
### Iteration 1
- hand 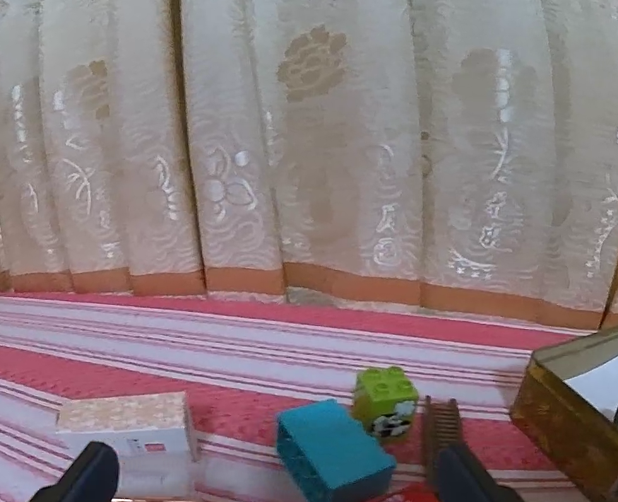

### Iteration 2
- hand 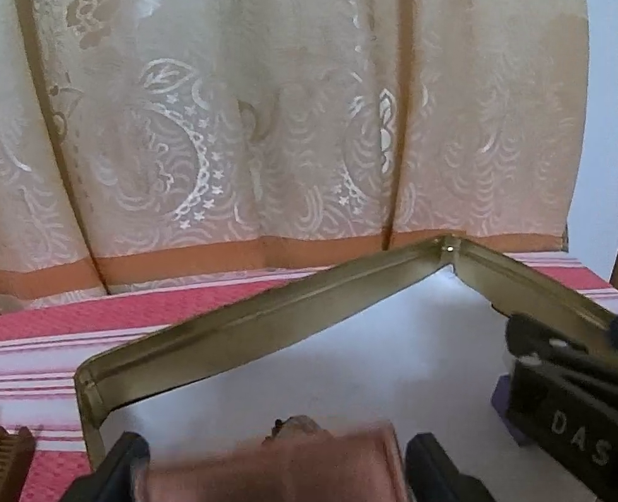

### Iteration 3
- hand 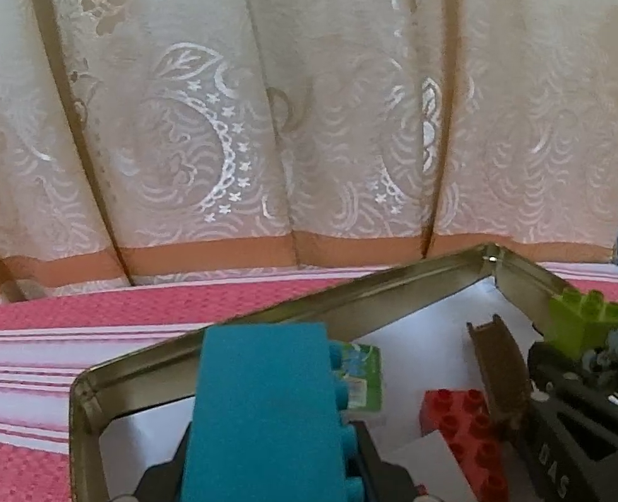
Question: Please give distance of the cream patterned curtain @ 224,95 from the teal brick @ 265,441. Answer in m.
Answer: 0.240 meters

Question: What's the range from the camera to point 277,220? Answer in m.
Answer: 0.316 meters

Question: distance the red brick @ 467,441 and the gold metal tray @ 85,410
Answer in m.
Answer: 0.174 meters

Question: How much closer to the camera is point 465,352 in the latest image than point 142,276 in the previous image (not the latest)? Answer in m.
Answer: 0.112 meters

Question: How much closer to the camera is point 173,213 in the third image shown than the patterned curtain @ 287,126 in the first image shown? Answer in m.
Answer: 0.102 meters

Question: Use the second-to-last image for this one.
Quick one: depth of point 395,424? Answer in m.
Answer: 0.180 meters

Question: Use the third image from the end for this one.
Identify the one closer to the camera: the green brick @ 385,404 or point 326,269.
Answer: The green brick @ 385,404

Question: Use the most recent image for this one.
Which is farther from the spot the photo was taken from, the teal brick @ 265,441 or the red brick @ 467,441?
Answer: The red brick

